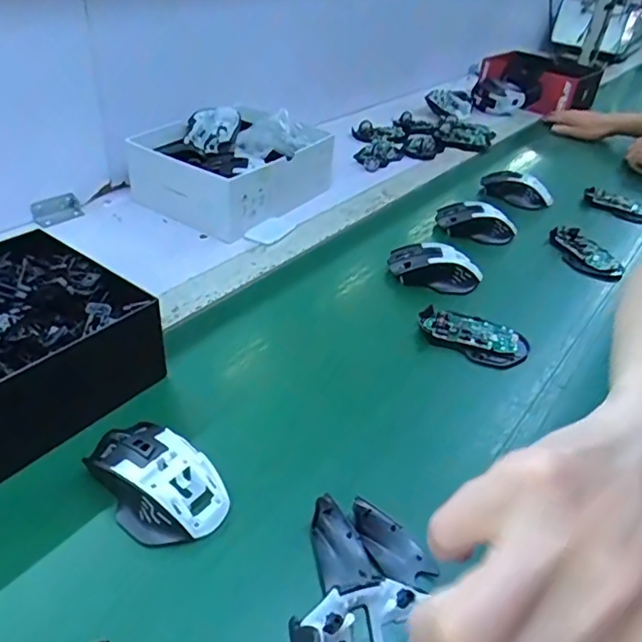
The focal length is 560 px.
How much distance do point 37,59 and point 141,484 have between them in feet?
1.997

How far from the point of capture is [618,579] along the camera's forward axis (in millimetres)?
143

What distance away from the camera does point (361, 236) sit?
2.592ft

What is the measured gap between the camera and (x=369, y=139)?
3.562ft

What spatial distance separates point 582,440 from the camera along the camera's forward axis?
0.175 meters

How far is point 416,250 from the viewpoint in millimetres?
687

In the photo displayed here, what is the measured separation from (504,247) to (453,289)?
0.160 metres

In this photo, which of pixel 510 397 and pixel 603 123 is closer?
pixel 510 397

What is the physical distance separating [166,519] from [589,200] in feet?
2.609

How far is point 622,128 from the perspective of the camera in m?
1.067

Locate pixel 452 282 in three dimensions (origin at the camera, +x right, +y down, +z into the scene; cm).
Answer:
(15.5, -4.6, 66.5)

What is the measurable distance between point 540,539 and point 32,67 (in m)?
0.820

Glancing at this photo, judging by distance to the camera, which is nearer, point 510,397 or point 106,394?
point 106,394

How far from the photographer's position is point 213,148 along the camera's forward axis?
0.800m

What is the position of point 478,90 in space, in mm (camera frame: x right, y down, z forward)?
(362, -528, 1287)

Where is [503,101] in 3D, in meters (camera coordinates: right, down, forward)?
(0.419, -0.503, 1.286)

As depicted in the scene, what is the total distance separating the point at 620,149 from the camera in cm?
109.7

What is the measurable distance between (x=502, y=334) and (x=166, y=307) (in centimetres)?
36.1

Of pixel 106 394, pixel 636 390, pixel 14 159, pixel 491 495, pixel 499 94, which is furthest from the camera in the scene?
pixel 499 94

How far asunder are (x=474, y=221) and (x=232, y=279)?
34.5cm

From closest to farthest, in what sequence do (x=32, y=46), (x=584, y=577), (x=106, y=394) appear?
(x=584, y=577) < (x=106, y=394) < (x=32, y=46)

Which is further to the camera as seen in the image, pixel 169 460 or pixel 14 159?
pixel 14 159

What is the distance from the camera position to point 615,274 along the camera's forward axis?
72.6 cm
